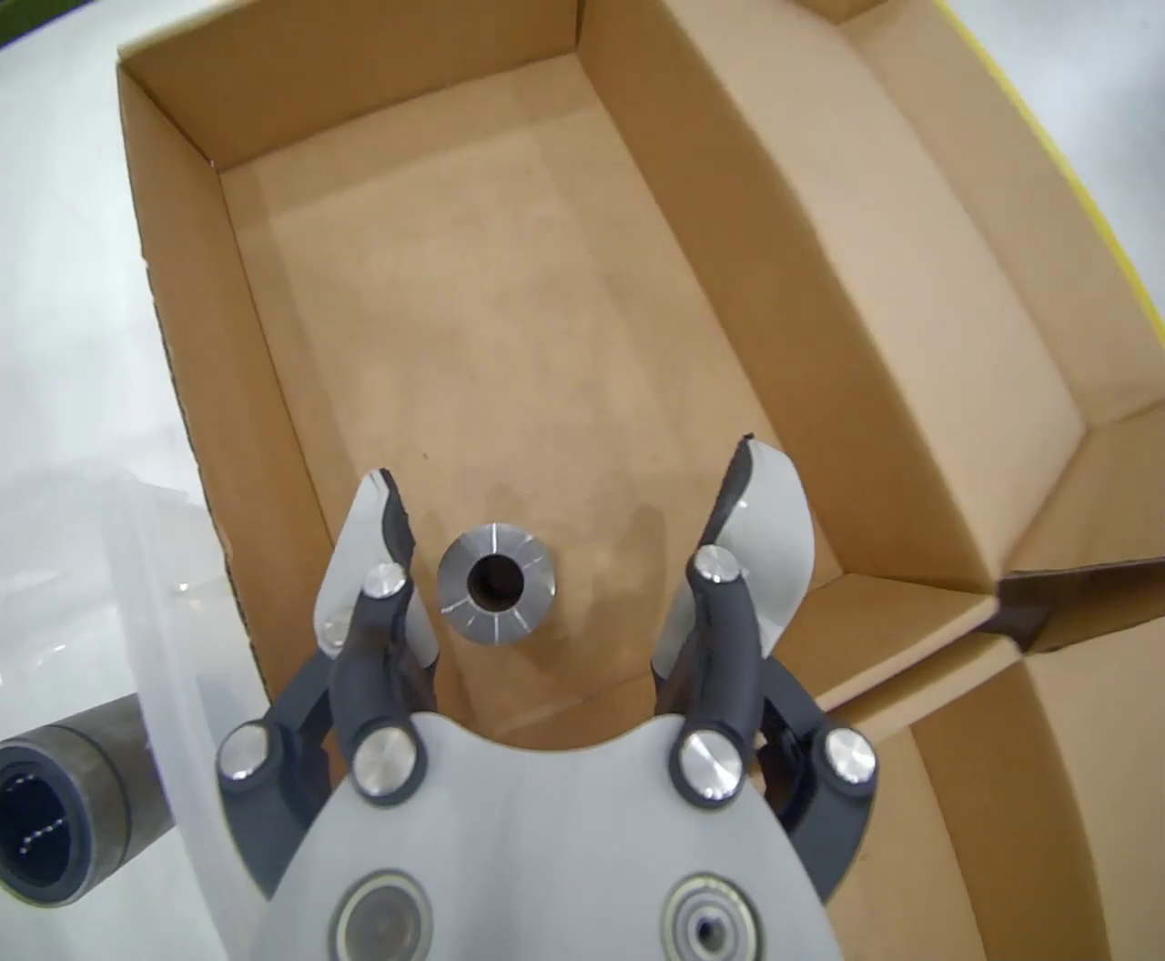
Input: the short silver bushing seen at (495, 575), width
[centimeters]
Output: I'd estimate 3.6 centimeters.
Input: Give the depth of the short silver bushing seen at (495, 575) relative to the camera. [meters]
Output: Around 0.141 meters.
